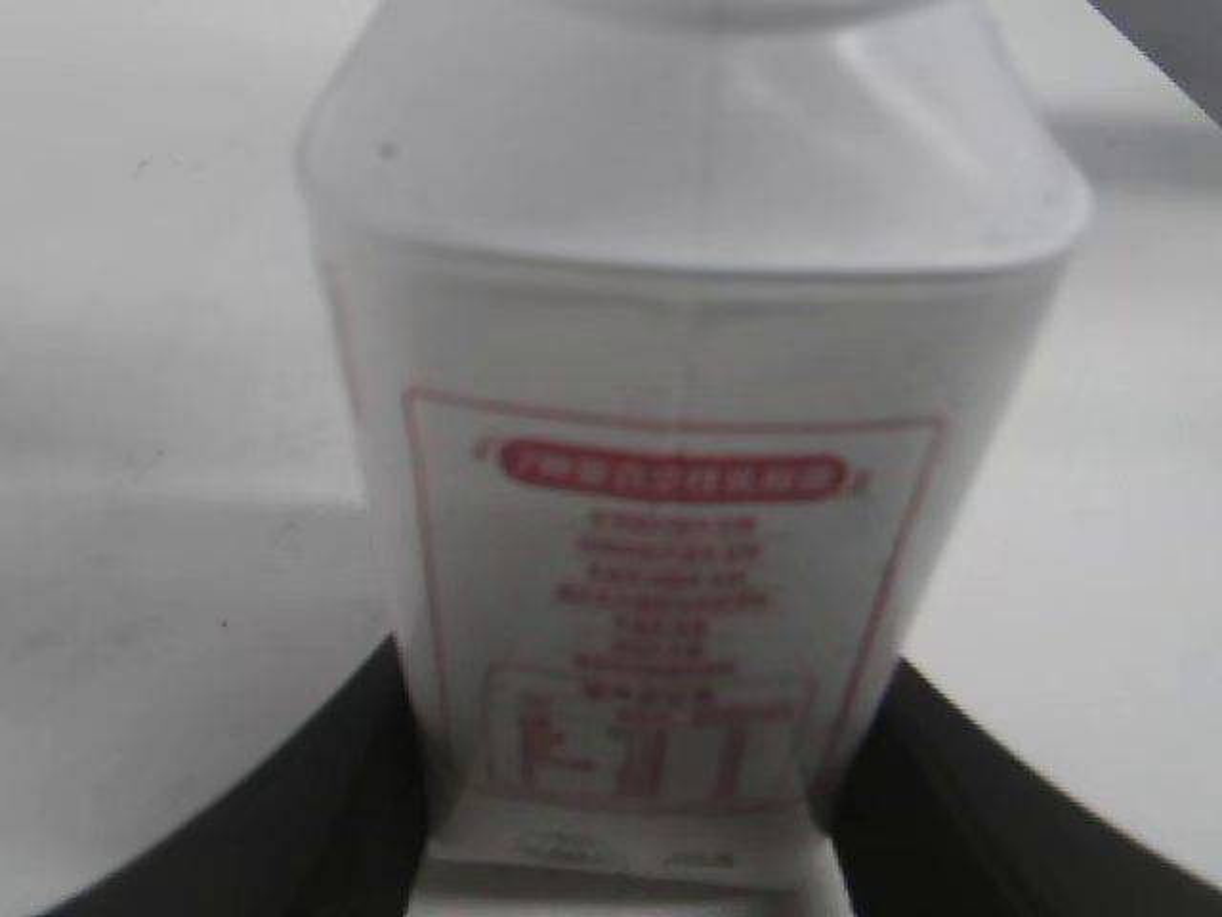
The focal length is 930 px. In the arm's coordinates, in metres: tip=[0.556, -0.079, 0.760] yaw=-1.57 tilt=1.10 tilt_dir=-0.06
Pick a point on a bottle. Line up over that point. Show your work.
Bottle: at (688, 461)
Spot straight below the gripper: (626, 714)
Error right in the picture ≈ -0.003 m
Error up in the picture ≈ -0.010 m, after correcting for the viewing angle (in raw pixels, the point is above the landing spot)
Picture right, in the arm's axes = (cos(yaw), sin(yaw)) = (cos(-1.57), sin(-1.57)) = (0.001, -1.000)
Picture up, in the arm's axes = (-sin(yaw), cos(yaw)) = (1.000, 0.001)
Move = error right × picture right + error up × picture up = -0.003 × (0.001, -1.000) + (-0.010) × (1.000, 0.001) = (-0.010, 0.003) m
Target = tip + move = (0.556, -0.079) + (-0.010, 0.003) = (0.546, -0.076) m
Distance to move = √((-0.010)² + 0.003²) = 0.010 m
Already lined up (within 0.02 m)? 0.010 < 0.02, so yes
